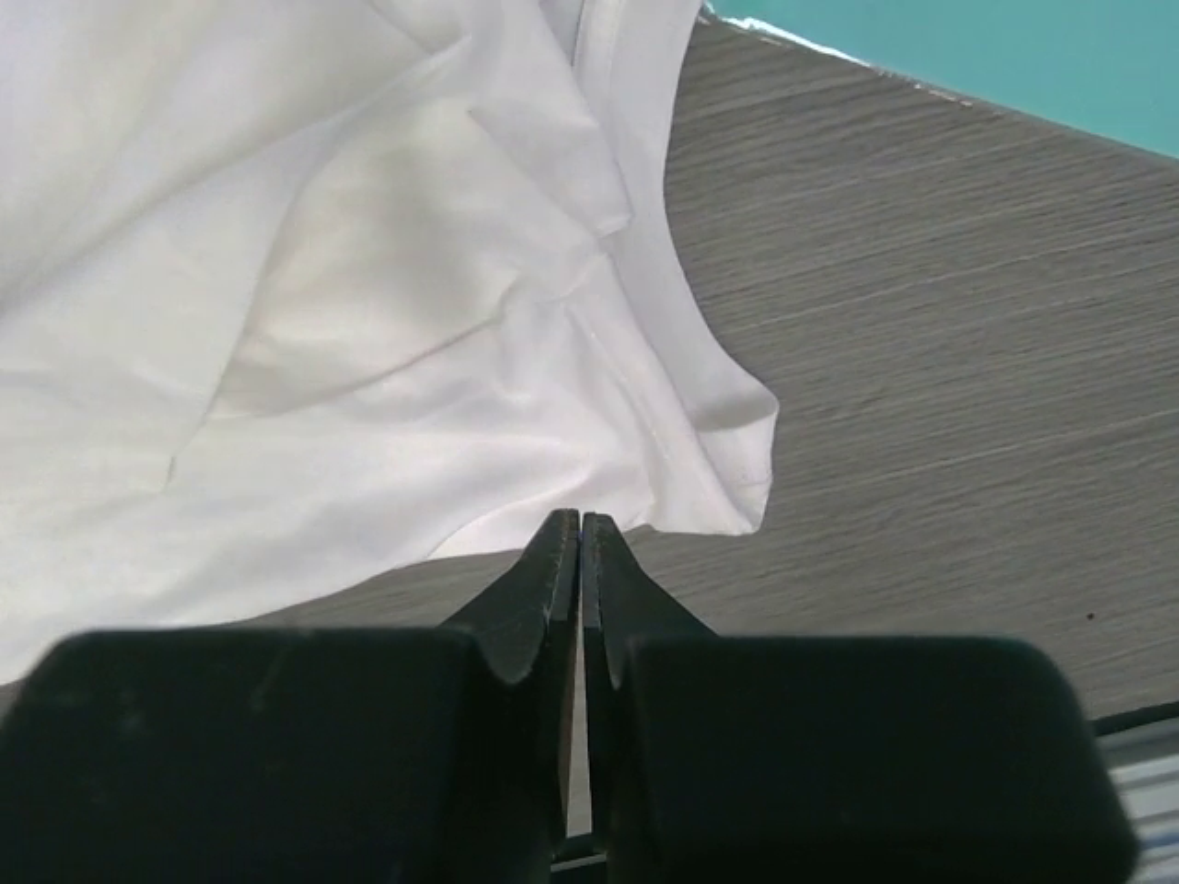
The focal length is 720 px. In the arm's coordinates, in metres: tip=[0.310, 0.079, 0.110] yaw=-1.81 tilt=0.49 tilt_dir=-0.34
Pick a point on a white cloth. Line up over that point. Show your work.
White cloth: at (350, 308)
Spot straight below the gripper: (568, 398)
Offset right in the image ≈ -0.066 m
Offset up in the image ≈ 0.027 m
Image right, in the arm's axes = (cos(yaw), sin(yaw)) = (cos(-1.81), sin(-1.81)) = (-0.237, -0.972)
Image up, in the arm's axes = (-sin(yaw), cos(yaw)) = (0.972, -0.237)
Move = offset right × image right + offset up × image up = -0.066 × (-0.237, -0.972) + 0.027 × (0.972, -0.237) = (0.042, 0.058) m
Target = tip + move = (0.310, 0.079) + (0.042, 0.058) = (0.352, 0.137) m
Length of the move = √(0.042² + 0.058²) = 0.072 m
Lined up already (within 0.02 m)? 0.072 ≥ 0.02, so no
